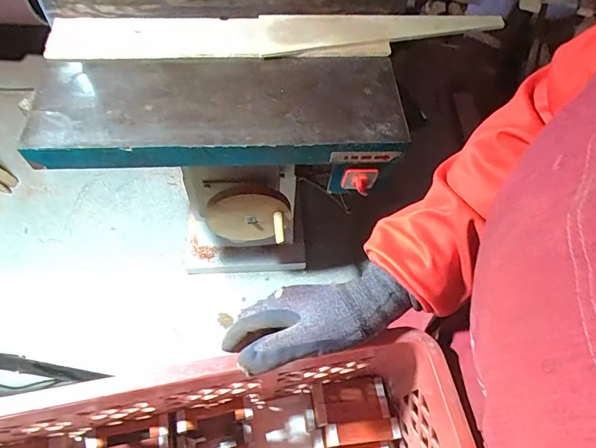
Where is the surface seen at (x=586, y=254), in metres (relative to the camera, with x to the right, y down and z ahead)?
(0.120, 0.013, 0.177)

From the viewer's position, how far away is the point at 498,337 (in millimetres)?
222

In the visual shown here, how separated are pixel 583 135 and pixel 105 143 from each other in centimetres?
64.3

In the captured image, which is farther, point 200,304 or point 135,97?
point 200,304

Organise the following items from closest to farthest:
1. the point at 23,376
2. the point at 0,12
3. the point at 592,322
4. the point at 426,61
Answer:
the point at 592,322, the point at 23,376, the point at 0,12, the point at 426,61

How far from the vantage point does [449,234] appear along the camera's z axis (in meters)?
0.350

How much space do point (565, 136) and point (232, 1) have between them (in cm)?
73.1

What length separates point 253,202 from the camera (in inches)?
36.80

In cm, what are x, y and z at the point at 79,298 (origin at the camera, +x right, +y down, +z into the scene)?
(-71.6, 24.2, 139.9)

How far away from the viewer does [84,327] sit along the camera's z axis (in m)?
1.368

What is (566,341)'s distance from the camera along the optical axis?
6.98 inches

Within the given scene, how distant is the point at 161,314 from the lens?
138.9cm

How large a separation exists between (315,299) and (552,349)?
20.7cm

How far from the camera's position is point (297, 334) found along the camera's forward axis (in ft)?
1.131

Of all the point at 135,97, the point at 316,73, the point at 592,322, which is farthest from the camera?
the point at 316,73

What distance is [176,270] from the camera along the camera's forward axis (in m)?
1.434

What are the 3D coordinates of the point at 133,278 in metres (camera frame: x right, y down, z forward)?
(-0.553, 0.183, 1.433)

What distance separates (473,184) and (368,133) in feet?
1.256

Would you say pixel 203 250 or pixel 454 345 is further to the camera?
pixel 203 250

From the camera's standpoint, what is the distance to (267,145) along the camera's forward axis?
0.699m

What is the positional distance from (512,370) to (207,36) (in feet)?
2.589

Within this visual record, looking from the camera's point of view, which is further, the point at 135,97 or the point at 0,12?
the point at 0,12

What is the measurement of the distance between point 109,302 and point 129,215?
1.016ft
